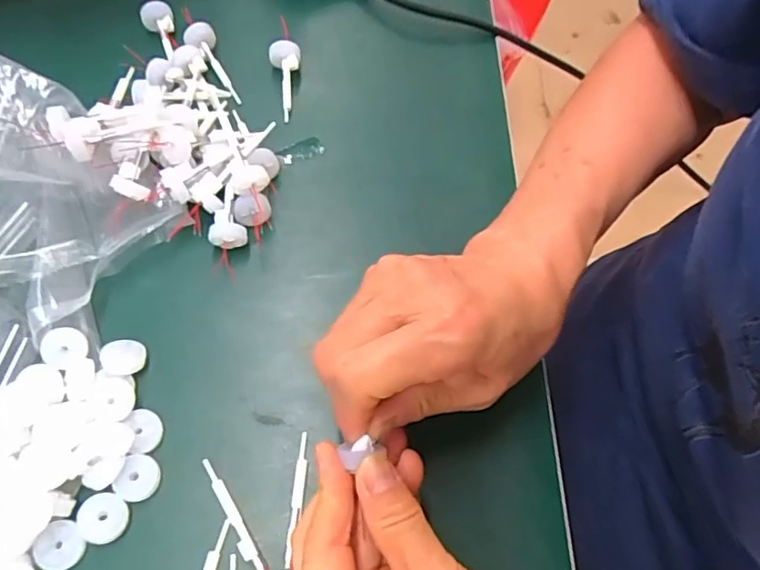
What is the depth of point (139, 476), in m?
0.264
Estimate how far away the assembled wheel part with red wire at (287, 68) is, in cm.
38.4
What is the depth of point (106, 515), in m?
0.256
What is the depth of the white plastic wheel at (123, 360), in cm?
29.1
